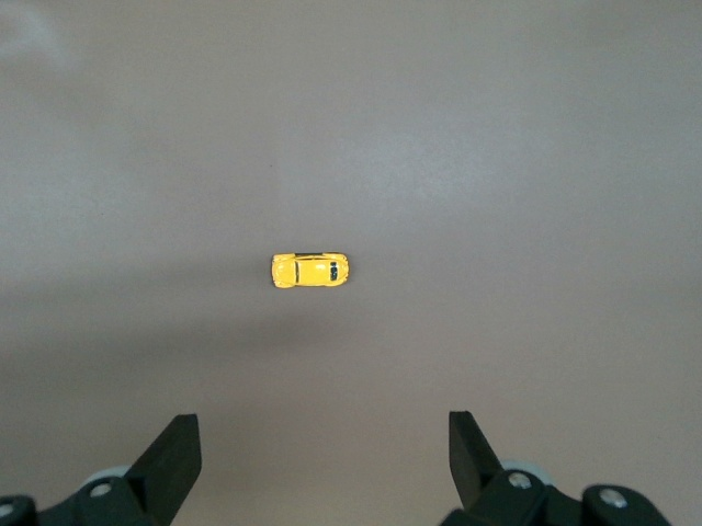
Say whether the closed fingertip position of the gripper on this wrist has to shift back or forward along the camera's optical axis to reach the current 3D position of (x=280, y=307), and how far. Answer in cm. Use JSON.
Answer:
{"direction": "forward", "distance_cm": 44.4}

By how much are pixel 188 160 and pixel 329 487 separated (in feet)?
1.71

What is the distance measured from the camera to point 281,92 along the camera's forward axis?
1.873 feet

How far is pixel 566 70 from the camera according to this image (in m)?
0.57

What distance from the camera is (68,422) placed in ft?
2.04

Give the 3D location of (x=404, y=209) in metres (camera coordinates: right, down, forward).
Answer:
(0.070, -0.077, 0.592)

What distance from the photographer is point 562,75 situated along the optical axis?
1.875 feet

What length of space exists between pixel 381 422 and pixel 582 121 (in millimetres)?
515

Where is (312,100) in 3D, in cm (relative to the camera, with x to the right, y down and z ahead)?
(-5.6, -22.3, 57.2)

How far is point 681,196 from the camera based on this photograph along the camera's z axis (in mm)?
592

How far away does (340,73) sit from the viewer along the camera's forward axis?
22.38 inches

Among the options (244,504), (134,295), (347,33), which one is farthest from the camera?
(244,504)

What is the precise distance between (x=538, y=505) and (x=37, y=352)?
0.72 meters

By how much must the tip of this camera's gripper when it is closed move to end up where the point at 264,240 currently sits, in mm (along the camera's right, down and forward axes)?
(-114, -94, 432)

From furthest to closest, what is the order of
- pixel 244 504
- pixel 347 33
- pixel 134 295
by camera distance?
1. pixel 244 504
2. pixel 134 295
3. pixel 347 33

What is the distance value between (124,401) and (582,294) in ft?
2.25

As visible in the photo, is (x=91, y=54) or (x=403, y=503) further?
(x=403, y=503)

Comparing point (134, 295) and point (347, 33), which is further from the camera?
point (134, 295)

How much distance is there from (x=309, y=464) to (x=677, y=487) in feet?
1.85

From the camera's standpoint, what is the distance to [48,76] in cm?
56.6

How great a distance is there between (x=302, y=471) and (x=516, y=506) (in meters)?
0.61

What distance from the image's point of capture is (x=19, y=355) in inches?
24.01

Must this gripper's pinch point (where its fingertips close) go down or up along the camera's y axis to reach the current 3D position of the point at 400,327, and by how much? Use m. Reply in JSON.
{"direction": "down", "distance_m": 0.030}

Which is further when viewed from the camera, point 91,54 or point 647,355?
point 647,355

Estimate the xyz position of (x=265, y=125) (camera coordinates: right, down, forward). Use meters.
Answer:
(-0.119, -0.190, 0.576)

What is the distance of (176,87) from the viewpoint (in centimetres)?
56.9

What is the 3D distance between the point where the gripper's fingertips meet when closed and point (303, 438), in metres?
0.51
